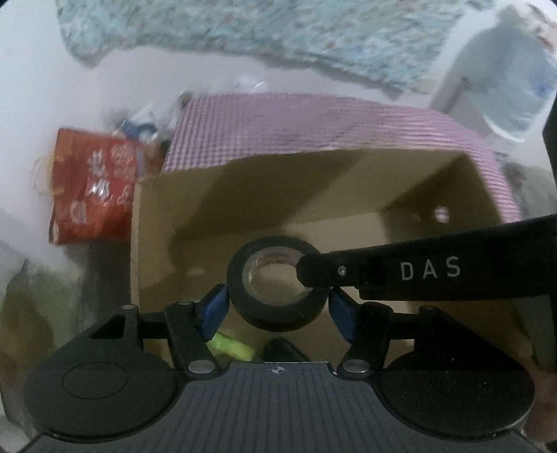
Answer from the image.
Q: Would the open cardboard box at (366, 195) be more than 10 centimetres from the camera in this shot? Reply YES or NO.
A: YES.
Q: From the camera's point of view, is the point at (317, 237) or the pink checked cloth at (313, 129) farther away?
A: The pink checked cloth at (313, 129).
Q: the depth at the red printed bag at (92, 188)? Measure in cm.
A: 48.7 centimetres.
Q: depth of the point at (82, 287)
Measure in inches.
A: 25.7 inches.
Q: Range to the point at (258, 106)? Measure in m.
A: 0.362 metres.
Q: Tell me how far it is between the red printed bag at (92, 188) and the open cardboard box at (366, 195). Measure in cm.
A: 57.1 centimetres.
